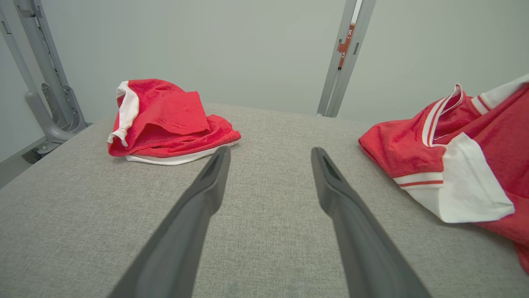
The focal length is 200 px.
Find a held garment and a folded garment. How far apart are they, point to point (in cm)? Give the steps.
Held garment: at (454, 166), depth ≈ 24.5 cm
Folded garment: at (165, 120), depth ≈ 27.9 cm
Offset in the image plane ≈ 38.2 cm
Depth offset = 27.9 − 24.5 = 3.4 cm
Distance = √(offset in the image plane² + depth offset²) = √(38.2² + 3.4²) = 38.4 cm
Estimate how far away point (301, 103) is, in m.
0.760
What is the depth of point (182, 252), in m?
0.061
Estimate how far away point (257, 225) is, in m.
0.208
